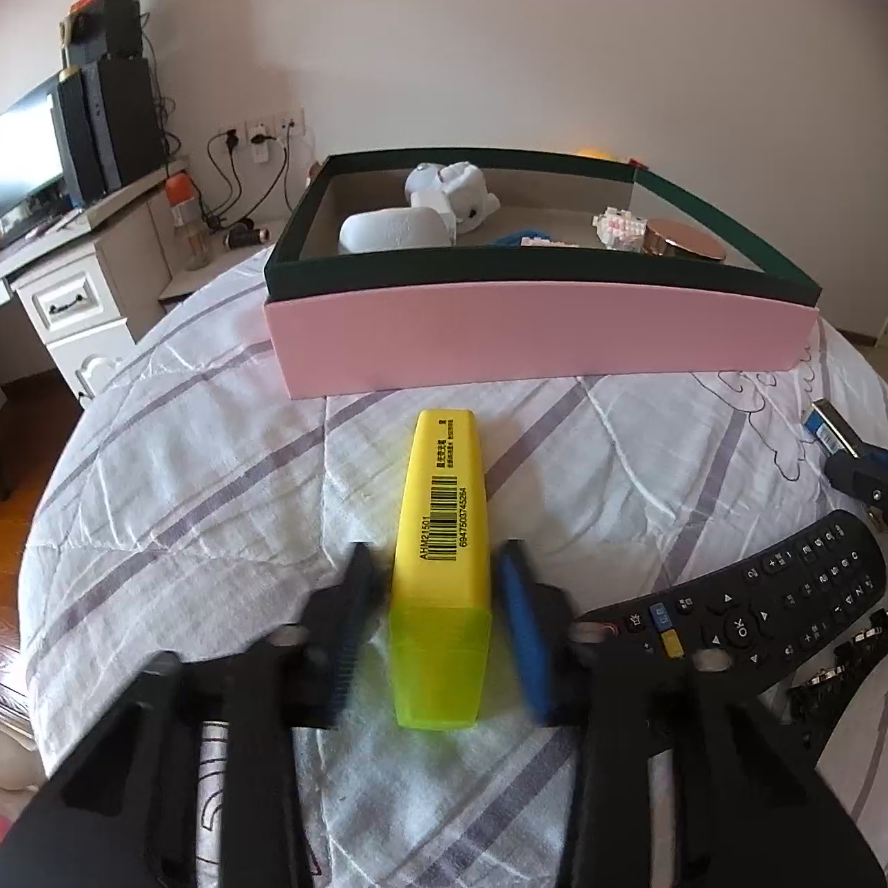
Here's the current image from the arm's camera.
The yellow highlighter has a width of 1 inch.
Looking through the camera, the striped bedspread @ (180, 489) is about 5 inches away.
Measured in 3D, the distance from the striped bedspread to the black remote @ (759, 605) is 8 inches.
